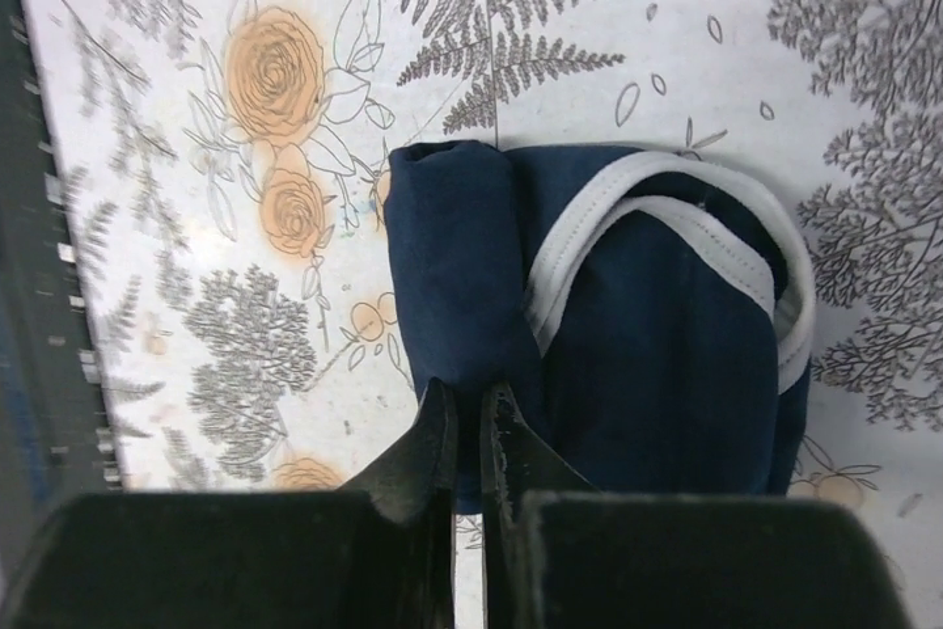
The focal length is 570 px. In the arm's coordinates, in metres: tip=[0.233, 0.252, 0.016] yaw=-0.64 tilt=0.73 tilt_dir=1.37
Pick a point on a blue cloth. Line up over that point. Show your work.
Blue cloth: at (648, 399)
Where the gripper would land: (493, 371)
Error right in the image ≈ 0.045 m
Error up in the image ≈ 0.003 m
Image right, in the arm's axes = (cos(yaw), sin(yaw)) = (cos(-0.64), sin(-0.64)) = (0.802, -0.597)
Image up, in the arm's axes = (-sin(yaw), cos(yaw)) = (0.597, 0.802)
Move = error right × image right + error up × image up = 0.045 × (0.802, -0.597) + 0.003 × (0.597, 0.802) = (0.038, -0.024) m
New position = tip + move = (0.233, 0.252) + (0.038, -0.024) = (0.271, 0.228) m
Length of the move = √(0.038² + (-0.024)²) = 0.045 m
Lined up to begin with (within 0.02 m)? 0.045 ≥ 0.02, so no
